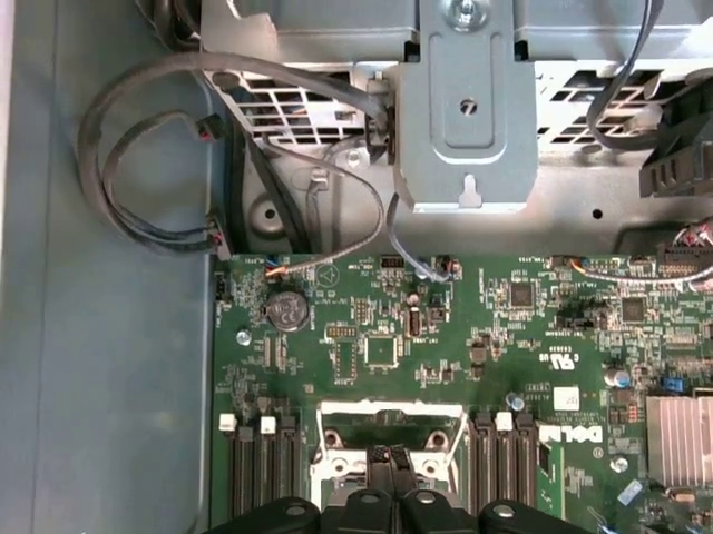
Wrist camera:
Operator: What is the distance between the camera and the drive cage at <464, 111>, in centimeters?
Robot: Along the camera's viewing axis, the drive cage at <464, 111> is 15.5 cm out.
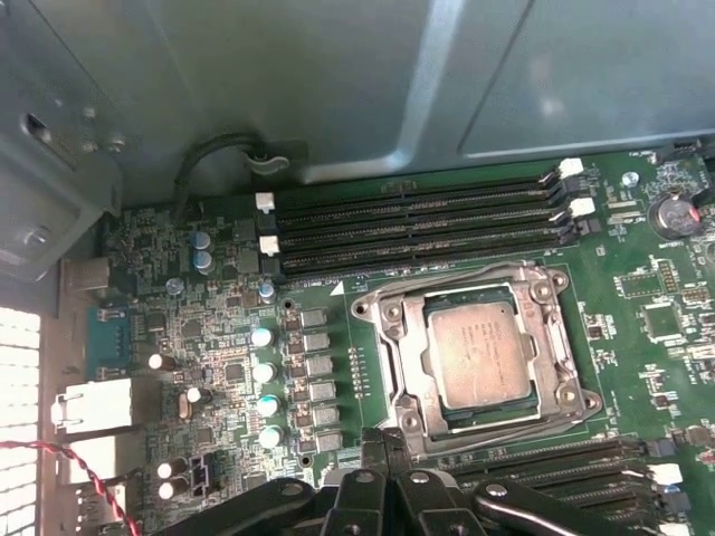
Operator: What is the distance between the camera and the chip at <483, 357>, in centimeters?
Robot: Along the camera's viewing axis, the chip at <483, 357> is 18.9 cm out.
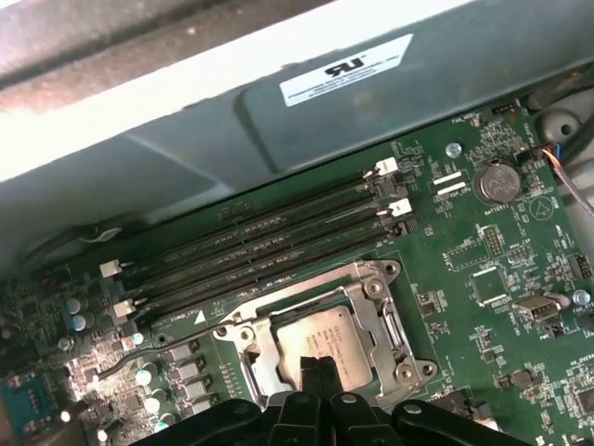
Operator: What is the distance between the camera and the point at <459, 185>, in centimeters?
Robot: Along the camera's viewing axis, the point at <459, 185> is 19.0 cm out.
